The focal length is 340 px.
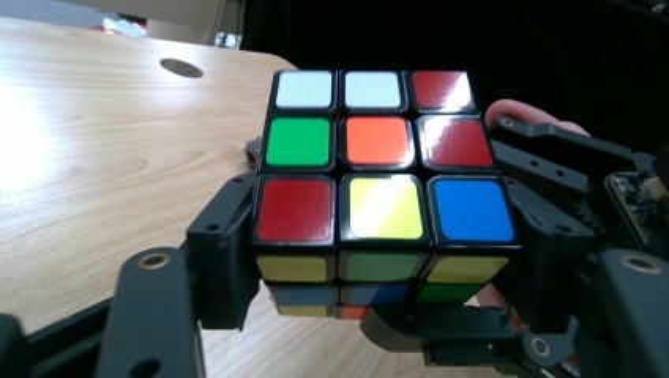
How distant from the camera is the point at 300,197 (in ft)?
0.25

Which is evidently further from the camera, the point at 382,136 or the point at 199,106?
the point at 199,106

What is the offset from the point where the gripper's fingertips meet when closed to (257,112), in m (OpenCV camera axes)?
(-0.099, -0.091, 0.289)

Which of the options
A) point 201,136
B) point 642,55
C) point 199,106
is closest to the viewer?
point 201,136

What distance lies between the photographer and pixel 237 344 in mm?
172

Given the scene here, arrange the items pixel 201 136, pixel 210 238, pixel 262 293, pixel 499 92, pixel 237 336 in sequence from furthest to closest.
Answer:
pixel 499 92
pixel 201 136
pixel 262 293
pixel 237 336
pixel 210 238

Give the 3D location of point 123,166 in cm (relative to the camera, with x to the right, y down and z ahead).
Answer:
(-14.7, -1.6, 23.8)

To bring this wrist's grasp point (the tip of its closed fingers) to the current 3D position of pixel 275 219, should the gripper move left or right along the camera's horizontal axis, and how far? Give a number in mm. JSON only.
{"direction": "left", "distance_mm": 22}

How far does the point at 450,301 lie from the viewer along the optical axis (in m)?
0.10

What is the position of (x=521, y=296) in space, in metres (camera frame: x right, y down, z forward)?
(0.040, 0.023, 0.072)

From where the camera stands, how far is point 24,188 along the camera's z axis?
0.19 metres

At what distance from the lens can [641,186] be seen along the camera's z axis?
13.0cm

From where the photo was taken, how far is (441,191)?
2.86 inches

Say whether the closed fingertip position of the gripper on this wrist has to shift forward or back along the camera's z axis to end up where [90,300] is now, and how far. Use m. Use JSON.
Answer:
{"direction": "forward", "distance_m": 0.047}

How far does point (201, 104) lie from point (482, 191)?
0.34m

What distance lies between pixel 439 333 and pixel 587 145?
0.10 m

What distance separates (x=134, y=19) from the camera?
1.92 meters

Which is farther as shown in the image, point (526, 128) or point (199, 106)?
point (199, 106)

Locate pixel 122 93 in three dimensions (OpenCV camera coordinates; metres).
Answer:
(-0.193, -0.087, 0.310)

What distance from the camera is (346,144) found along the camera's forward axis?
0.08 m

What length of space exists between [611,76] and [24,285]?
1.22 meters

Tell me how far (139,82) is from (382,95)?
0.34m

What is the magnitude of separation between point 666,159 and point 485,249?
0.392ft

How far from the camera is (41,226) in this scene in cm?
17.7

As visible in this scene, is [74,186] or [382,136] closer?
[382,136]

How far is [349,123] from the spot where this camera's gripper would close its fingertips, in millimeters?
32

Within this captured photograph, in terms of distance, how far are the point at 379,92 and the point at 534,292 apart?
5.9 cm
